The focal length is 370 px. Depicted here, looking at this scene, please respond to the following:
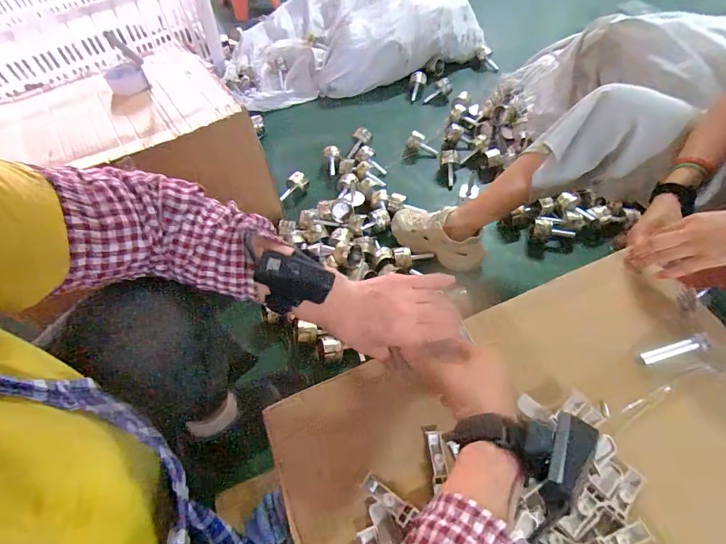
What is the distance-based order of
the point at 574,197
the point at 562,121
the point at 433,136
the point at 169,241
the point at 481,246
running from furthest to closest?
the point at 433,136, the point at 574,197, the point at 481,246, the point at 562,121, the point at 169,241

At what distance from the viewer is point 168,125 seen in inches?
28.04

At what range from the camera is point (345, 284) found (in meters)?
0.381

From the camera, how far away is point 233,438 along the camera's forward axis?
0.668 meters

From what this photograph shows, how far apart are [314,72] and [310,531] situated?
1.445 meters

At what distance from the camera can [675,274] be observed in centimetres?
47.8

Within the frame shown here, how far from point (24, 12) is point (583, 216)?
1.833 m

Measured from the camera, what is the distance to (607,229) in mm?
941

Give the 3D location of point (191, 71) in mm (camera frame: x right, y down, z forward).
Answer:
(-388, -454, 829)

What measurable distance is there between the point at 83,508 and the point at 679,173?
2.812ft

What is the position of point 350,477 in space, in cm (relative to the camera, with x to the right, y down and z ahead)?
(-1.4, 22.7, 40.6)

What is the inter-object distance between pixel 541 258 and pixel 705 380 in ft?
1.793

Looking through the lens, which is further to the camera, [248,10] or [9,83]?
[248,10]

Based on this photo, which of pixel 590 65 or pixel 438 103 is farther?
pixel 438 103

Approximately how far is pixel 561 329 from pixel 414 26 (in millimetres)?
1279

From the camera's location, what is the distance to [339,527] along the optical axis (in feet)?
1.234

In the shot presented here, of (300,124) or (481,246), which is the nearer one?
(481,246)

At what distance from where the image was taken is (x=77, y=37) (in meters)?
1.001

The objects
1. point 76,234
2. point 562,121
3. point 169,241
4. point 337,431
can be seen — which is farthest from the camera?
point 562,121

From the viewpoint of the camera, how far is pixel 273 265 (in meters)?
0.331

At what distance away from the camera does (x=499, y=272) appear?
3.240 feet

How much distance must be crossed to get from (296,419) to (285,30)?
61.69 inches

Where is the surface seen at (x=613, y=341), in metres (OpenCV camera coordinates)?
(0.325, 0.090, 0.476)
